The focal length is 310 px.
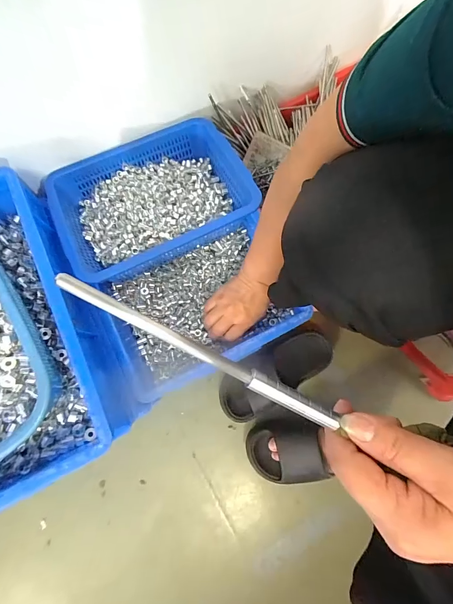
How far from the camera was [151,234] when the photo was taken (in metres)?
0.54

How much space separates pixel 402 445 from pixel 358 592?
0.31 meters

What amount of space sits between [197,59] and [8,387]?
56.9cm

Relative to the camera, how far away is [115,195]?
547 millimetres

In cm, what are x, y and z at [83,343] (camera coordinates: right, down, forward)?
(-21.2, 5.9, 46.0)

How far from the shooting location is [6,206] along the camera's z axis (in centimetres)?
47.8

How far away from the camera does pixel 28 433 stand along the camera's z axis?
0.35 m

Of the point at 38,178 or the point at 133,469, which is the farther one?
the point at 133,469

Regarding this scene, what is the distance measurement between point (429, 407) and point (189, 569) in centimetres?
63.0

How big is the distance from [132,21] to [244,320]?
0.43m

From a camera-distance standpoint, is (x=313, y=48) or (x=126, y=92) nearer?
(x=126, y=92)

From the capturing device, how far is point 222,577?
628 mm

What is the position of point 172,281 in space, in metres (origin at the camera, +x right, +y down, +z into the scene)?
(-0.102, -0.041, 0.588)

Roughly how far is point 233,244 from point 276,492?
49.6 centimetres

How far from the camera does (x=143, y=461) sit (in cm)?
65.6

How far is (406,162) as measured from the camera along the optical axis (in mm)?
253

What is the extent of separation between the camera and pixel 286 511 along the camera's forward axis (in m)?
0.63

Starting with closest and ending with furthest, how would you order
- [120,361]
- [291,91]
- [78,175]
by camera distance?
[120,361], [78,175], [291,91]

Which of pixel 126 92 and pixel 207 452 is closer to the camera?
pixel 126 92

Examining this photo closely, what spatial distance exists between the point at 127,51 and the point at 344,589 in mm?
967

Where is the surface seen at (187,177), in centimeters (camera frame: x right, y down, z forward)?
(-7.4, -23.3, 57.0)

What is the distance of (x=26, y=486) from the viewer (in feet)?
1.16

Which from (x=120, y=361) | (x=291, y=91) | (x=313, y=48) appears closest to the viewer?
(x=120, y=361)
